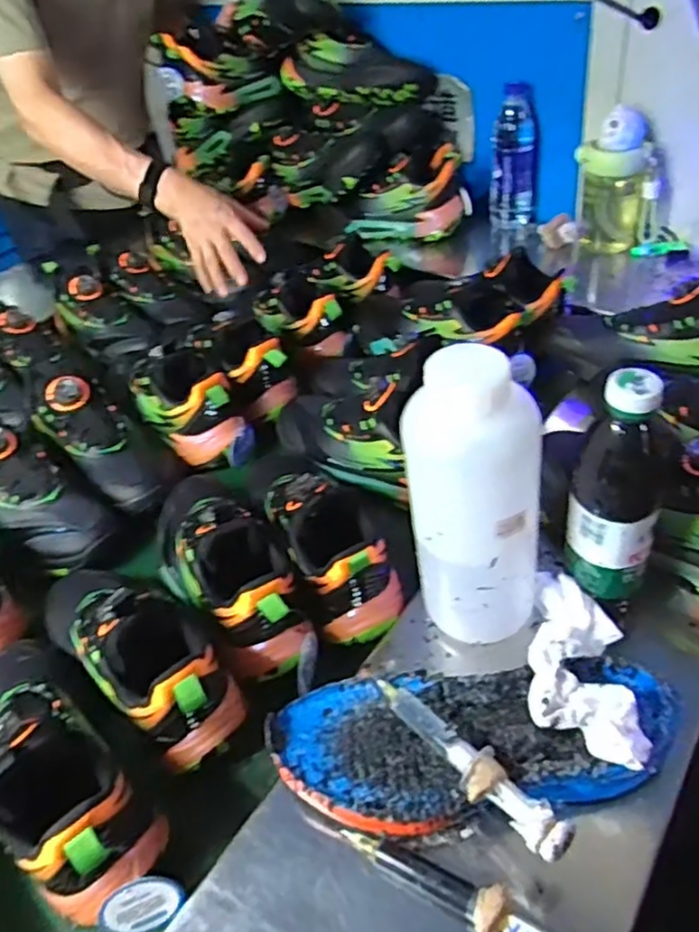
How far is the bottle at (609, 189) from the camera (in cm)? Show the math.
Opposite edges: (620, 106), (600, 254)
True size ≈ 22.9 cm
Size in pixels = √((620 − 600)² + (254 − 106)²) = 149 px
Focal length ≈ 660 px
Depth = focal length × true size ÷ size in pixels = 660 × 22.9 ÷ 149 = 101.4 cm
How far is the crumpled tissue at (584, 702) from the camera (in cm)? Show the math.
Opposite edges: (560, 572), (612, 764)
True size ≈ 14.4 cm
Size in pixels = √((612 − 560)² + (764 − 572)²) = 199 px
Depth = focal length × true size ÷ size in pixels = 660 × 14.4 ÷ 199 = 47.8 cm
